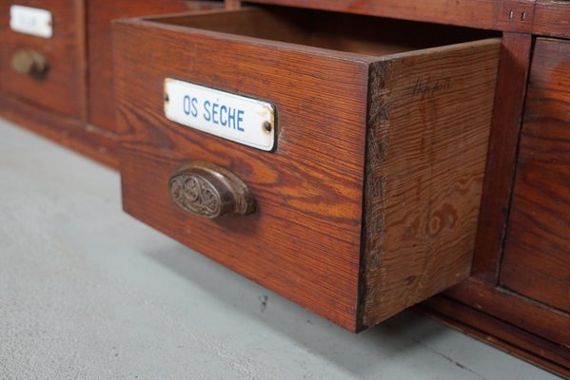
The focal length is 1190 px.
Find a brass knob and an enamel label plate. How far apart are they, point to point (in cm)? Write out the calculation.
Brass knob: pixel (209, 190), depth ≈ 86.1 cm
Enamel label plate: pixel (221, 113), depth ≈ 85.5 cm
Difference across the image ≈ 5.6 cm
Depth difference = 86.1 - 85.5 = 0.6 cm
Straight-line distance = sqrt(difference across the image^2 + depth difference^2) = sqrt(5.6^2 + 0.6^2) = 5.6 cm
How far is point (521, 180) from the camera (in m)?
0.854
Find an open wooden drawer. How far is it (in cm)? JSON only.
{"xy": [319, 153], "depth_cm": 79.1}
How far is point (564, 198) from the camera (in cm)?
83.1
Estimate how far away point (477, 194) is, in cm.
87.4
